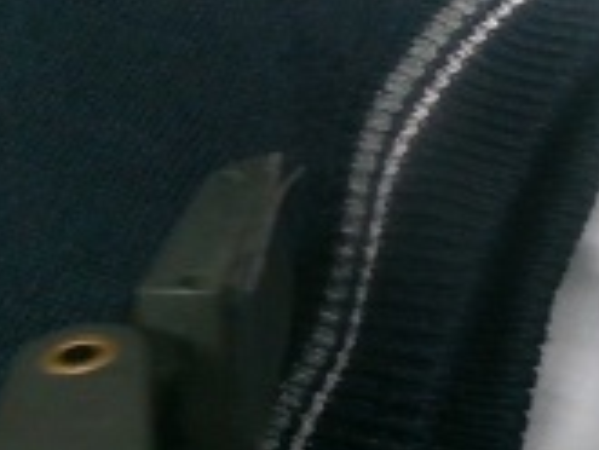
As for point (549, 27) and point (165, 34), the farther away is point (165, 34).
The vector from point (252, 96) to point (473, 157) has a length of 3 centimetres.
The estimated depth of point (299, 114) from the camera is 10 centimetres.
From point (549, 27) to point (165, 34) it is 6 centimetres.
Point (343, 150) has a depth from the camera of 10 centimetres.
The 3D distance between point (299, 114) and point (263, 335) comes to 3 centimetres.
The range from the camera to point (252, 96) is 11 centimetres.
